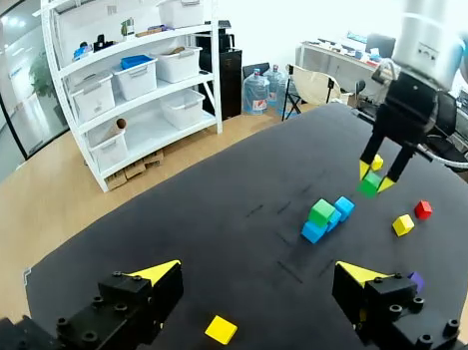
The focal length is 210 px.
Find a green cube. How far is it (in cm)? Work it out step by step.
Pixel: (321, 212)
Edges: (315, 223), (327, 202)
Size in pixels = √((327 - 315)² + (223 - 202)²) = 24 px
Actual size ≈ 3.8 cm
Depth = focal length · actual size / size in pixels = 210 · 3.8 / 24 = 33.2 cm
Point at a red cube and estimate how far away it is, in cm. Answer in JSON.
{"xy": [423, 208], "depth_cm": 36.3}
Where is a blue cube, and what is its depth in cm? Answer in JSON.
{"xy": [343, 205], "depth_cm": 36.3}
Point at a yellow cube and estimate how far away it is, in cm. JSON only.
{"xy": [222, 330], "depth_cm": 21.7}
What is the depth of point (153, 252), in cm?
31.1
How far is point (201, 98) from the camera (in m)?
1.520
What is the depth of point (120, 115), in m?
1.458
